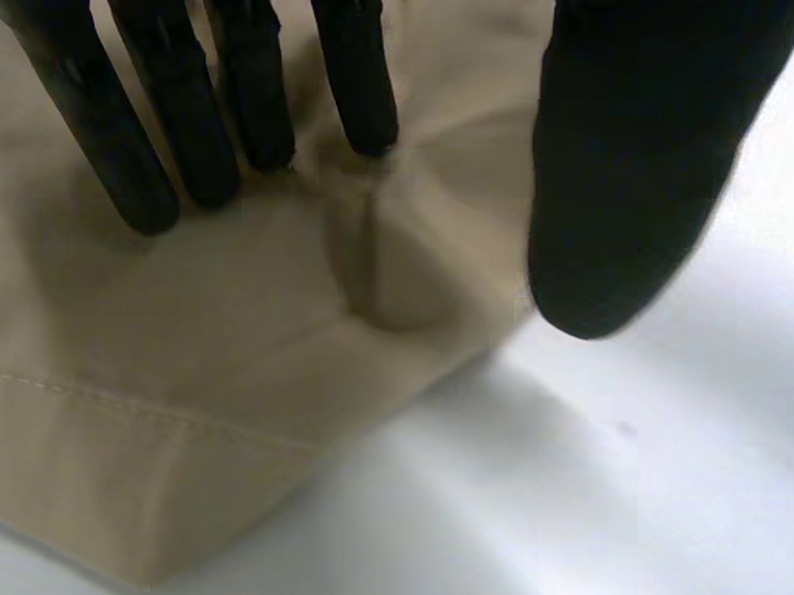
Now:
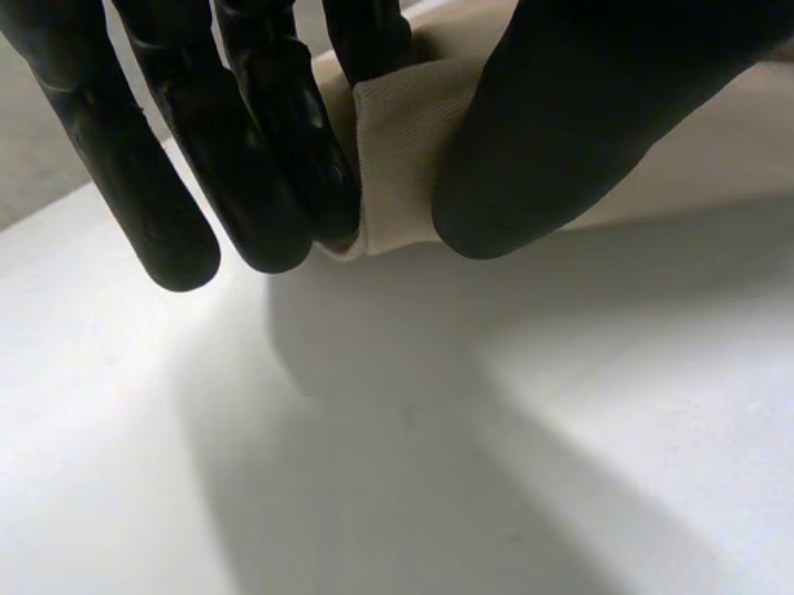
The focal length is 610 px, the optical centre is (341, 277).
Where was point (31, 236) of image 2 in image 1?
out of view
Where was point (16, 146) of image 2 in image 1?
out of view
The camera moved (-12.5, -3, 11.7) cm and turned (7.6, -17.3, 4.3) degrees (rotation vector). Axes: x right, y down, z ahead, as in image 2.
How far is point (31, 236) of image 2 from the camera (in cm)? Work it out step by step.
Match in image 1: out of view, so can't triangulate
Estimated depth ≈ 53.2 cm
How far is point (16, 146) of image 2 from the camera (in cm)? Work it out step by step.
Match in image 1: out of view, so can't triangulate
Estimated depth ≈ 57.4 cm
